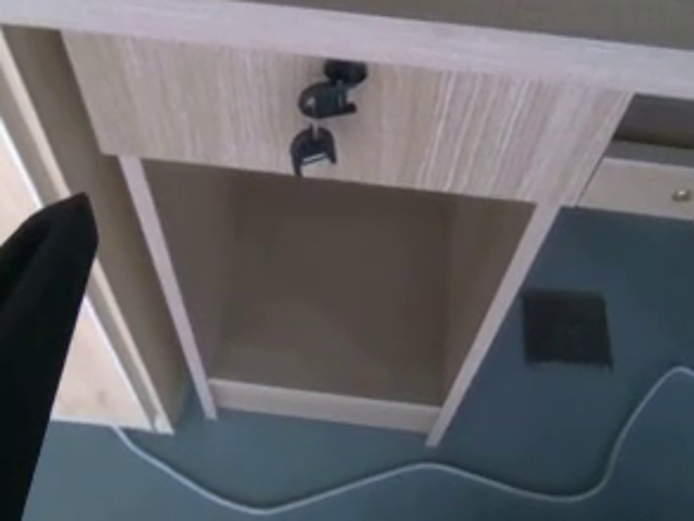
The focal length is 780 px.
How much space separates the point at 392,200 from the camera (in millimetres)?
1008

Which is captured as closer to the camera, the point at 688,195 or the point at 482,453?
the point at 688,195

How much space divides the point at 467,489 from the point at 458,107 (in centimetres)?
67.6

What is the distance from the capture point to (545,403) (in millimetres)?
1037

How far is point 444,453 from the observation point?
39.16 inches

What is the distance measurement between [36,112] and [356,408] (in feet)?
1.895

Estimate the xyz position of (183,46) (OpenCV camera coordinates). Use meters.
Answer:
(-0.082, -0.108, 0.388)

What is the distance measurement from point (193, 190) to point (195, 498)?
450 mm

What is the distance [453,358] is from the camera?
836 mm

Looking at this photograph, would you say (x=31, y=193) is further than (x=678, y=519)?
No

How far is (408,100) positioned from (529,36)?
83 millimetres

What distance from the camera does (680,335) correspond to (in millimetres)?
1100

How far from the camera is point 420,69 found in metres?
0.395

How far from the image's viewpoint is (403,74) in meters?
0.398

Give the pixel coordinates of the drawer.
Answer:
(512, 129)

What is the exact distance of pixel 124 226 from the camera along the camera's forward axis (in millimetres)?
610

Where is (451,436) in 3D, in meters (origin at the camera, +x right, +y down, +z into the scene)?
(0.136, 0.230, 1.005)

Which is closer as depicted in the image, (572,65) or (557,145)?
(572,65)
